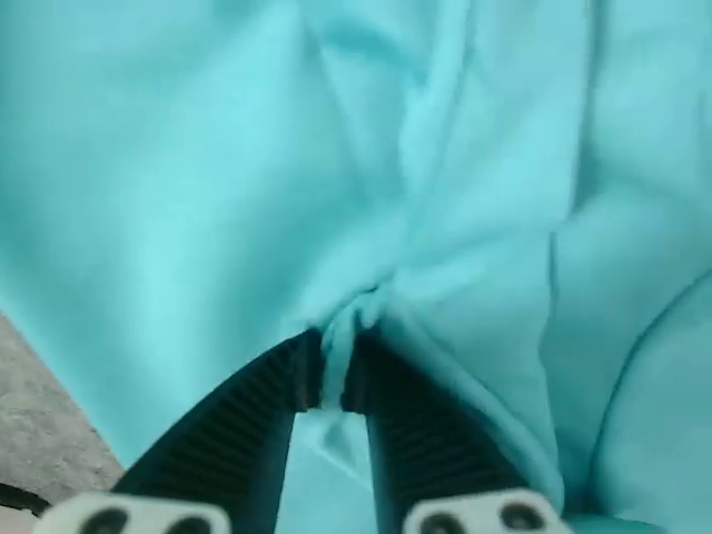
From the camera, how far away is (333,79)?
0.354 feet

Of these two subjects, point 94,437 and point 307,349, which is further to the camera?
point 94,437

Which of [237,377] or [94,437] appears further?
[94,437]

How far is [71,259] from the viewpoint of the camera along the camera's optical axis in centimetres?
13.5

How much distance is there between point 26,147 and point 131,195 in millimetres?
27

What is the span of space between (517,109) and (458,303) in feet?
0.146

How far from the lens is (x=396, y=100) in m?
0.107

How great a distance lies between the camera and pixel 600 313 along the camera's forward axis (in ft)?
0.383

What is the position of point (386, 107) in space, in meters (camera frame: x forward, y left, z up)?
(0.108, -0.008, 0.033)

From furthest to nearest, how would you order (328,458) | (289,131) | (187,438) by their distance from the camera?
1. (328,458)
2. (289,131)
3. (187,438)

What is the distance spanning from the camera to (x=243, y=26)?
105mm

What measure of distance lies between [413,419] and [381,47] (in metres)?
0.075

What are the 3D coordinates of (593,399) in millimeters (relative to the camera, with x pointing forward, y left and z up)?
(126, -60, -34)

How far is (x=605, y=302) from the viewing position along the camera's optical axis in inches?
4.54

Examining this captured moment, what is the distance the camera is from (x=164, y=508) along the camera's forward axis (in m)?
0.072

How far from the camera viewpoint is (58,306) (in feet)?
0.463

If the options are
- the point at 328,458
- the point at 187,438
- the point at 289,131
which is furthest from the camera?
the point at 328,458

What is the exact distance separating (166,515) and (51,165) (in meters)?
0.093

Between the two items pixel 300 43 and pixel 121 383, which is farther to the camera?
pixel 121 383

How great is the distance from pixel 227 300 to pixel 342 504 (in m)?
0.073

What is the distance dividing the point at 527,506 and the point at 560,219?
0.199 feet

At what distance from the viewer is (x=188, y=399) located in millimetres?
148

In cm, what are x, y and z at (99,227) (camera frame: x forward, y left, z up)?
(13.1, 6.5, 0.9)
